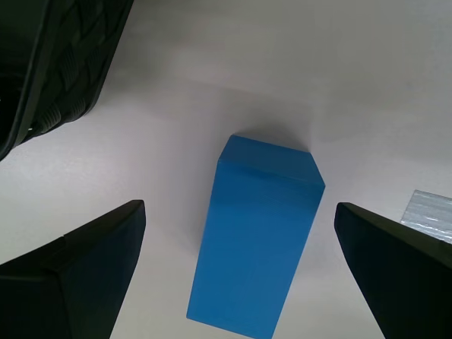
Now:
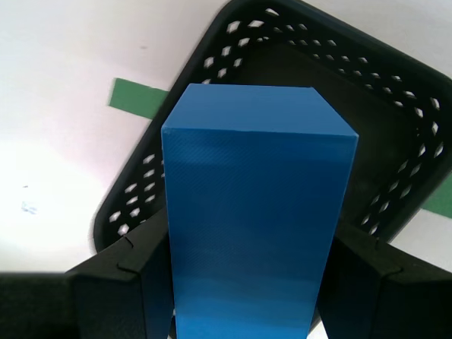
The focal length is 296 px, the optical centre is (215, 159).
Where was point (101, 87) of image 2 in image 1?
out of view
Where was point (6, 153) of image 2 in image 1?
out of view
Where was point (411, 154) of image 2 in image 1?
out of view
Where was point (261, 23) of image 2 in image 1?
out of view
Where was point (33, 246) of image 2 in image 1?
out of view
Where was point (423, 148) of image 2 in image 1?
out of view
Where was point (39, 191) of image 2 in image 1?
out of view
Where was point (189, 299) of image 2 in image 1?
moved
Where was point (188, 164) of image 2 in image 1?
moved
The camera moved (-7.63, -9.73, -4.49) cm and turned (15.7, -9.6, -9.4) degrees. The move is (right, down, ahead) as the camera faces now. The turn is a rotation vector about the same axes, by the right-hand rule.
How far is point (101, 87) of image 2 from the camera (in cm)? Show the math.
Same point in image 1: out of view, so can't triangulate
Depth by eye ≈ 24.9 cm
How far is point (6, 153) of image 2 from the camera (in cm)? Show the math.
Same point in image 1: out of view, so can't triangulate
Depth by eye ≈ 29.2 cm
